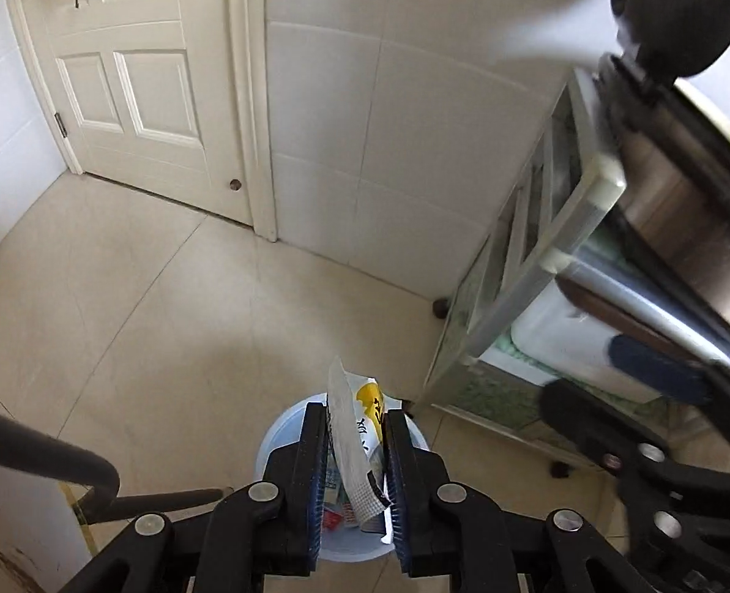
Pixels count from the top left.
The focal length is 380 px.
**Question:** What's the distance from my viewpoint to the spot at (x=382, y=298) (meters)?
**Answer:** 0.952

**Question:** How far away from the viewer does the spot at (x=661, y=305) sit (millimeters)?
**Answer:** 312

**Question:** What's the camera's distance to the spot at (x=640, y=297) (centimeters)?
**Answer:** 31.7

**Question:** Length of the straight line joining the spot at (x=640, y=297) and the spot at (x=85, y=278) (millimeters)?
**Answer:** 1249

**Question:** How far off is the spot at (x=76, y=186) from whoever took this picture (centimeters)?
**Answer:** 107.6

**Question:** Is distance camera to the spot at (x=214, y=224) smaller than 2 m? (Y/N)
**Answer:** Y

